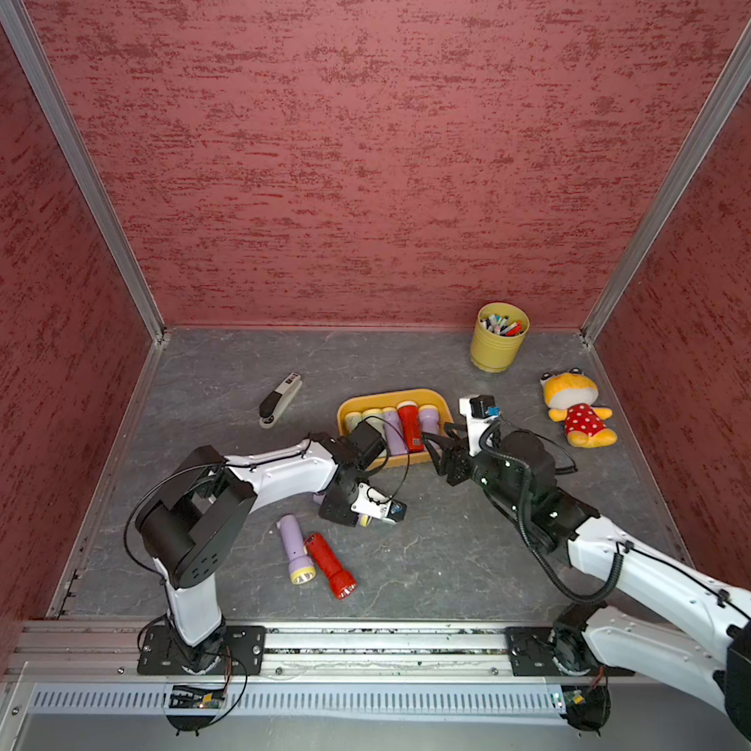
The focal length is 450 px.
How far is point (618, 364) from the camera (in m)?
1.17
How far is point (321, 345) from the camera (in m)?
1.21
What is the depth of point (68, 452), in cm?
89.3
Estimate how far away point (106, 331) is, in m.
1.02
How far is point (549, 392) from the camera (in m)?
1.05
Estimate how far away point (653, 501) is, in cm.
97.4
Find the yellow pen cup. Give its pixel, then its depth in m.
(498, 338), 1.032 m
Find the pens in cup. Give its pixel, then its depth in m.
(501, 326), 1.102 m
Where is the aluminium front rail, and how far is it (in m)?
(45, 651), 0.766 m
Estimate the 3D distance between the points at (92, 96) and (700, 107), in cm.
111.6
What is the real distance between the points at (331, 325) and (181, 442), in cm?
50.0
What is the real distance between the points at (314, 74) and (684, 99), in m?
0.67
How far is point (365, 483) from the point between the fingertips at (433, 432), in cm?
15.8
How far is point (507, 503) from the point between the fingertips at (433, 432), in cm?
18.9
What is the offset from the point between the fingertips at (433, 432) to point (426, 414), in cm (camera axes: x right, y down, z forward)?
2.1, -1.2, 20.9
